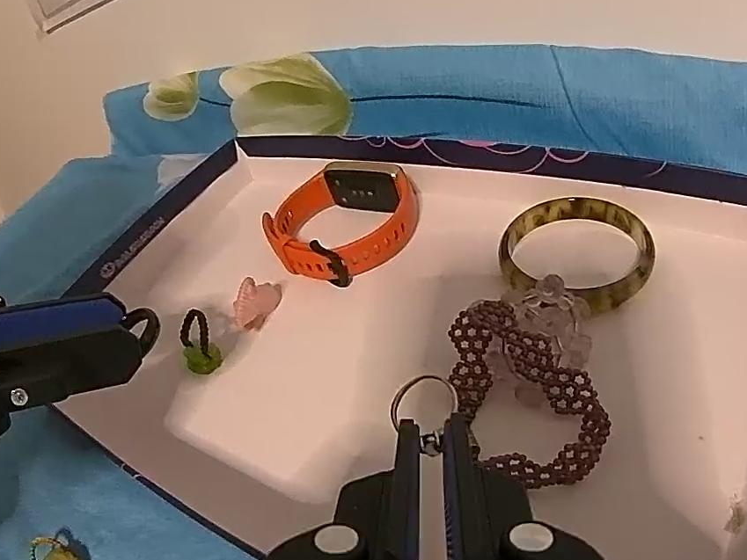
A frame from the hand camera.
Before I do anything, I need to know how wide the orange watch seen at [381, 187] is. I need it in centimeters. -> It measures about 6.7 centimeters.
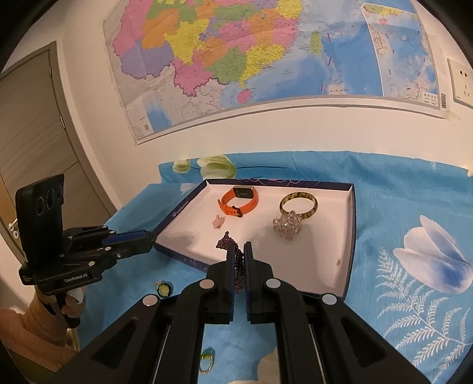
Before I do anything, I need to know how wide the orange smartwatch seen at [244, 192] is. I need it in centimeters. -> It measures about 6.8 centimeters.
